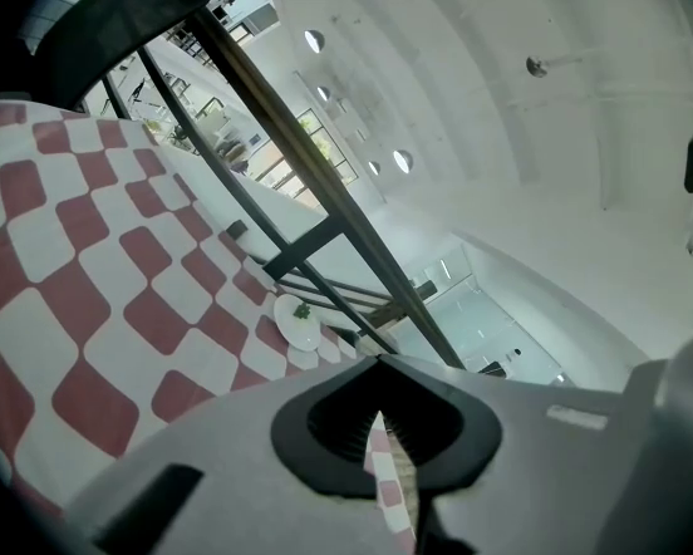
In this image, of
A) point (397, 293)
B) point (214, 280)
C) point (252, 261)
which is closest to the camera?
point (214, 280)

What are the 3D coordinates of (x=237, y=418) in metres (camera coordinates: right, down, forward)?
(-0.040, 0.051, 0.056)

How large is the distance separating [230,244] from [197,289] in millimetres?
170

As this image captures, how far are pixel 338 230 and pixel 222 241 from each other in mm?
300

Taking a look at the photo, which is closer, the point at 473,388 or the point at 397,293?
the point at 473,388

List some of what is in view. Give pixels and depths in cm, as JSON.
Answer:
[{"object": "plate", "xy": [296, 324], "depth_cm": 47.0}]

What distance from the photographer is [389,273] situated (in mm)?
599

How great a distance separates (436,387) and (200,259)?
0.42 meters

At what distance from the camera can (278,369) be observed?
0.34 metres

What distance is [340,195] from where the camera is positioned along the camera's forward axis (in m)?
0.48

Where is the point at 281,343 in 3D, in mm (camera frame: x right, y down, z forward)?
(-139, 140, 391)

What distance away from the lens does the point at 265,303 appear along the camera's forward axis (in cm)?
42.4

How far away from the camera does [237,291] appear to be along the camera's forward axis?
14.71 inches

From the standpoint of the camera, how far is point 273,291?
1.540 ft

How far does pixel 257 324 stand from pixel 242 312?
39mm

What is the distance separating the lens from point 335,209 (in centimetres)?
49.5

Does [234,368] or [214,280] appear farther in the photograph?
[214,280]

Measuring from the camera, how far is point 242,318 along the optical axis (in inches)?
13.67
